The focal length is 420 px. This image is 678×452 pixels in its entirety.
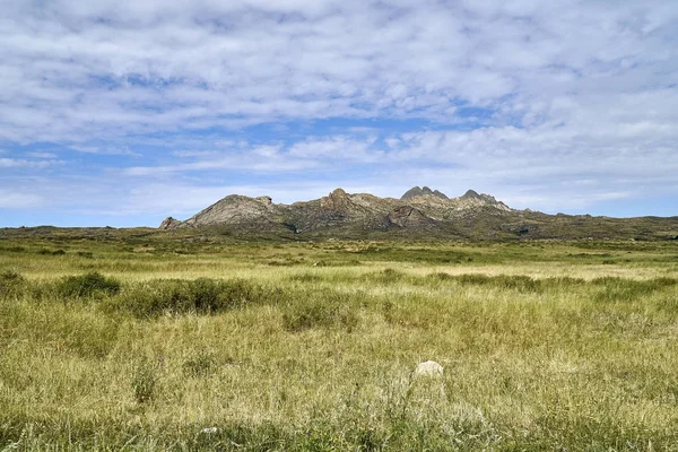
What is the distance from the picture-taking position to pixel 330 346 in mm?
9141

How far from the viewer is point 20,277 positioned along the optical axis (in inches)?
770

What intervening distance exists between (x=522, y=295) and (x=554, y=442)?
14109 millimetres

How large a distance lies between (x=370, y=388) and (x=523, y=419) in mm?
1933

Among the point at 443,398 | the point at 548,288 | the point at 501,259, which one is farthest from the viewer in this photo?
the point at 501,259

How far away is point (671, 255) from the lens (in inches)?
2200

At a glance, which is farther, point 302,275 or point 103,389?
point 302,275

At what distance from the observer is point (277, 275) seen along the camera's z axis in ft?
84.3

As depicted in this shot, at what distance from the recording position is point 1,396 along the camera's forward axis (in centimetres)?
517

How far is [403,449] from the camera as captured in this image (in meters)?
3.84

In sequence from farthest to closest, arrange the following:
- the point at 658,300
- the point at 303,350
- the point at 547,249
the point at 547,249 > the point at 658,300 > the point at 303,350

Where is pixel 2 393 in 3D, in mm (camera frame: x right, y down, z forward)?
(-4239, 2116, 5293)

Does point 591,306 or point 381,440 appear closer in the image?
point 381,440

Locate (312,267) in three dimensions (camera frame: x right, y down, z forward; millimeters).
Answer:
(-2159, 3353, 34125)

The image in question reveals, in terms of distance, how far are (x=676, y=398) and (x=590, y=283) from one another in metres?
19.0

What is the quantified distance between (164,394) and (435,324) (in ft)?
23.8

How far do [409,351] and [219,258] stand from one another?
3959 centimetres

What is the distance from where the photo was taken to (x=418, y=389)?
5.92m

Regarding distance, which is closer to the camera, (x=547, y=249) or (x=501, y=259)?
(x=501, y=259)

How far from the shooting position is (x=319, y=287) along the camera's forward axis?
18.7 m

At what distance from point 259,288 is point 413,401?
38.6ft

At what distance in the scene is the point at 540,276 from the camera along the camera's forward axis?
27.9 metres

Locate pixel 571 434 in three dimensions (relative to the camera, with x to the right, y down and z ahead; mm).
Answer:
(2379, 2136, 4301)
